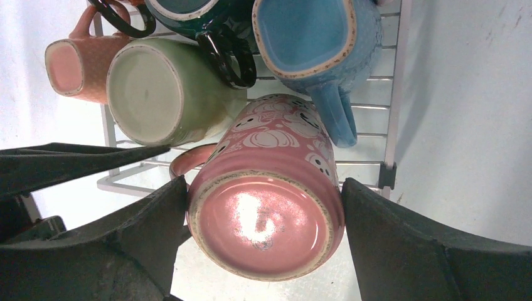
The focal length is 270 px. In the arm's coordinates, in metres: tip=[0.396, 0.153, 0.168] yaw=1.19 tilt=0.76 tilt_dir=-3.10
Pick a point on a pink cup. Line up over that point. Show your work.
Pink cup: at (265, 216)
Where the gripper would land: (265, 181)
Offset right in the picture ≈ 0.010 m
Offset up in the picture ≈ -0.008 m
Picture right, in the arm's axes = (cos(yaw), sin(yaw)) = (cos(1.19), sin(1.19)) = (0.372, 0.928)
Picture up, in the arm's axes = (-sin(yaw), cos(yaw)) = (-0.928, 0.372)
Move = offset right * picture right + offset up * picture up = 0.010 * (0.372, 0.928) + (-0.008) * (-0.928, 0.372) = (0.011, 0.006) m
Goal = tip + move = (0.396, 0.153) + (0.011, 0.006) = (0.407, 0.159) m
Length of the move = sqrt(0.011^2 + 0.006^2) = 0.013 m
Already lined up (within 0.02 m)? 0.013 < 0.02, so yes
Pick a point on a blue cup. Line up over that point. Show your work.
Blue cup: at (318, 36)
Where the gripper would land: (265, 181)
Offset right in the picture ≈ 0.025 m
Offset up in the picture ≈ 0.076 m
Picture right, in the arm's axes = (cos(yaw), sin(yaw)) = (cos(1.19), sin(1.19)) = (0.372, 0.928)
Picture up, in the arm's axes = (-sin(yaw), cos(yaw)) = (-0.928, 0.372)
Move = offset right * picture right + offset up * picture up = 0.025 * (0.372, 0.928) + 0.076 * (-0.928, 0.372) = (-0.061, 0.051) m
Goal = tip + move = (0.396, 0.153) + (-0.061, 0.051) = (0.335, 0.204) m
Length of the move = sqrt((-0.061)^2 + 0.051^2) = 0.080 m
Already lined up (within 0.02 m)? 0.080 >= 0.02, so no
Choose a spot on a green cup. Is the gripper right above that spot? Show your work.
Green cup: at (174, 106)
Where the gripper would land: (265, 181)
Offset right in the picture ≈ -0.078 m
Offset up in the picture ≈ 0.038 m
Picture right, in the arm's axes = (cos(yaw), sin(yaw)) = (cos(1.19), sin(1.19)) = (0.372, 0.928)
Picture up, in the arm's axes = (-sin(yaw), cos(yaw)) = (-0.928, 0.372)
Move = offset right * picture right + offset up * picture up = -0.078 * (0.372, 0.928) + 0.038 * (-0.928, 0.372) = (-0.064, -0.058) m
Goal = tip + move = (0.396, 0.153) + (-0.064, -0.058) = (0.332, 0.095) m
Length of the move = sqrt((-0.064)^2 + (-0.058)^2) = 0.086 m
Lined up (within 0.02 m)? 0.086 >= 0.02, so no
